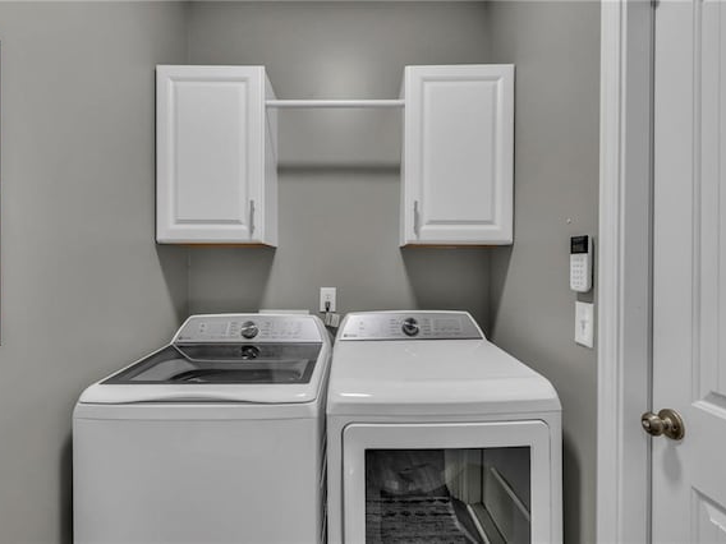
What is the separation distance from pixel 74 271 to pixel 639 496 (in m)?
1.66

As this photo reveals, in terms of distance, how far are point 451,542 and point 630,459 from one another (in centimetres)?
55

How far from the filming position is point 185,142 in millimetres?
1784

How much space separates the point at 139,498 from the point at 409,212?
136 centimetres

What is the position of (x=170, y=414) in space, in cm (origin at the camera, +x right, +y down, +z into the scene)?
(-51, 38, 113)

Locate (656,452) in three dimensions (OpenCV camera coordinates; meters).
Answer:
(0.70, 0.43, 1.04)

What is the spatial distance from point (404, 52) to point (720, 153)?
65.3 inches

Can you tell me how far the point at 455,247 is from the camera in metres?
2.13

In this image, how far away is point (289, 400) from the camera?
45.4 inches

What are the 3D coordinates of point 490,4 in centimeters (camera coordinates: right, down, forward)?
(64, -134, 216)

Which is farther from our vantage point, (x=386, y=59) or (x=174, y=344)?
(x=386, y=59)

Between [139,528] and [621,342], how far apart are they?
4.36 feet

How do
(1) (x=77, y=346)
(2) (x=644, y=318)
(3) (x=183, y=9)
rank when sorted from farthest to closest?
(3) (x=183, y=9) → (1) (x=77, y=346) → (2) (x=644, y=318)

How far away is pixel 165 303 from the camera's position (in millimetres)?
1909

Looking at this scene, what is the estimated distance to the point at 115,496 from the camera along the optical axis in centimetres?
113

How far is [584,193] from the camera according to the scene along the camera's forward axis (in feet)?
4.04

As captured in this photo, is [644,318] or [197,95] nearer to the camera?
[644,318]

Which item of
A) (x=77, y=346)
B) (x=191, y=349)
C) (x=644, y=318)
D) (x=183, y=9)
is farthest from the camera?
(x=183, y=9)

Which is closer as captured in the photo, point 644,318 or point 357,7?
point 644,318

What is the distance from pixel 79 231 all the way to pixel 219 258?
0.87 m

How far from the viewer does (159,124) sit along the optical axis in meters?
1.78

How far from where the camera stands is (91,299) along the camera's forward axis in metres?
1.37

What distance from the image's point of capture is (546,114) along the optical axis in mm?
1490
